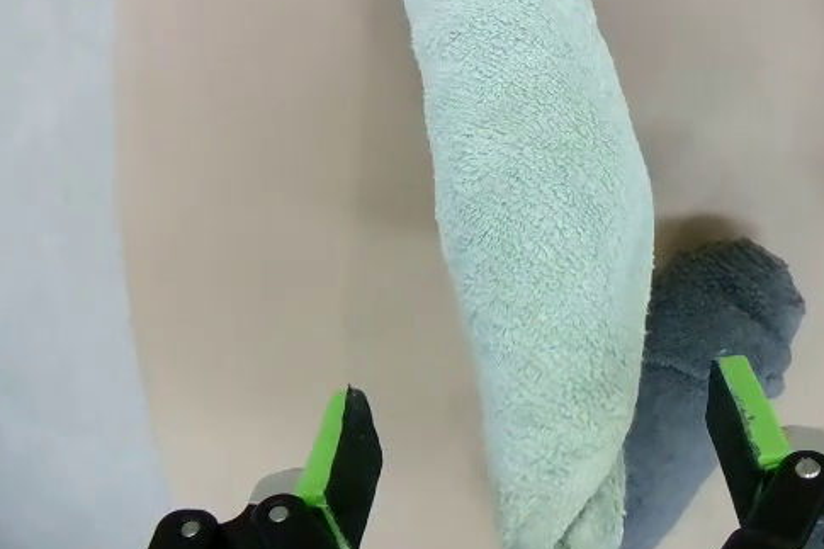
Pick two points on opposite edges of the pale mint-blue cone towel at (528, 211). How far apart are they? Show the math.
Actual span ≈ 5.5 cm
Endpoints: (441, 229), (649, 188)
Span in pixels = √((649 − 441)² + (229 − 188)²) = 212 px
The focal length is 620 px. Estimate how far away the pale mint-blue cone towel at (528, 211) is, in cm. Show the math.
Depth = focal length × actual span / span in pixels = 620 × 5.5 / 212 = 16.1 cm
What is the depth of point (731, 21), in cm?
26.0
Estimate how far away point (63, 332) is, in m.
1.43
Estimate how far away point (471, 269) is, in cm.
14.2
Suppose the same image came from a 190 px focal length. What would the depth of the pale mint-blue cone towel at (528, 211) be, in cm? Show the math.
Depth = focal length × actual span / span in pixels = 190 × 5.5 / 212 = 4.9 cm
